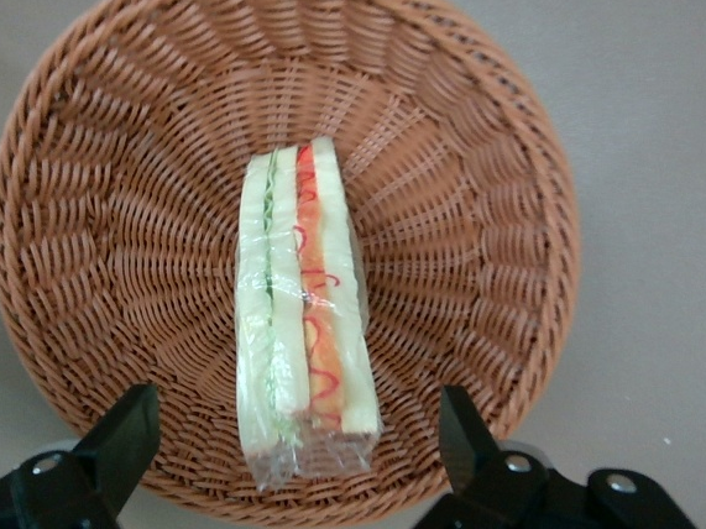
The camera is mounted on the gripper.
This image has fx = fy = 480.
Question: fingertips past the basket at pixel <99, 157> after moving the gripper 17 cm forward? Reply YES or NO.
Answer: YES

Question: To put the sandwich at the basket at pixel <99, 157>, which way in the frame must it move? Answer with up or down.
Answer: up

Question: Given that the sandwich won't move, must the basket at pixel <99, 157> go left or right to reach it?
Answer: right

